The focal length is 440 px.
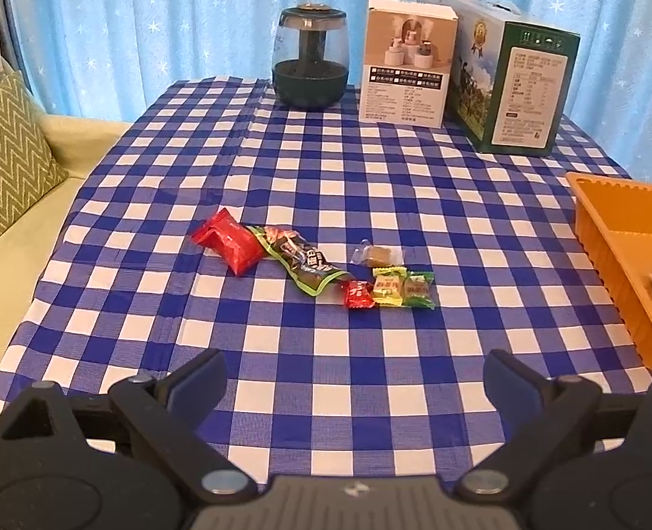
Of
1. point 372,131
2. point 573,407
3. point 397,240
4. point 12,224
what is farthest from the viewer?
point 12,224

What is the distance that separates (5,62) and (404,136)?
1234 mm

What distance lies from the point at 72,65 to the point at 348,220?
113.6 centimetres

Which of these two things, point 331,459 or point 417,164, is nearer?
point 331,459

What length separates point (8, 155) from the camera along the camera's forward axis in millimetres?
936

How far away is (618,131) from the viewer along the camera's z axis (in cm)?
83.4

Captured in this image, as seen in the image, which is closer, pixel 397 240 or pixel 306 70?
pixel 397 240

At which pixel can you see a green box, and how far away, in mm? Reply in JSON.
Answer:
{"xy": [511, 72], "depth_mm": 529}

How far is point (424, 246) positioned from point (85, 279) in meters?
0.345

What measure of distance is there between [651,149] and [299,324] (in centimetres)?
96.3

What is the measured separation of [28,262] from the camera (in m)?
0.874

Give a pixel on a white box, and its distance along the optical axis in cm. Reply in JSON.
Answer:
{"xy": [409, 61], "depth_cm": 60.3}

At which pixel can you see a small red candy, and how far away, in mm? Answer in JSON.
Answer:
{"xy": [359, 294], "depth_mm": 375}

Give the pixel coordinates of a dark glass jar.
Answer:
[311, 58]

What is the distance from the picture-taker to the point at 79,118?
109.1 cm

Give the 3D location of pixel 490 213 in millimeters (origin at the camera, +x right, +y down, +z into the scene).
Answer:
(194, -61, 499)

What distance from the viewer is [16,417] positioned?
72mm

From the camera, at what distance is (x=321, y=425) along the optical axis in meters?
0.301

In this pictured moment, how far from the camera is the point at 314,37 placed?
63.9 cm

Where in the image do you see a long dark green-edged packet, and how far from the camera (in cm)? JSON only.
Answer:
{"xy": [299, 260], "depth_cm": 39.8}

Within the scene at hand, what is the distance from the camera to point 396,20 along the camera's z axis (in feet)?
1.853

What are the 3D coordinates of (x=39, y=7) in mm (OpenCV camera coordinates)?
(-885, -756, 960)

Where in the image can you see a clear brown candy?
(377, 254)
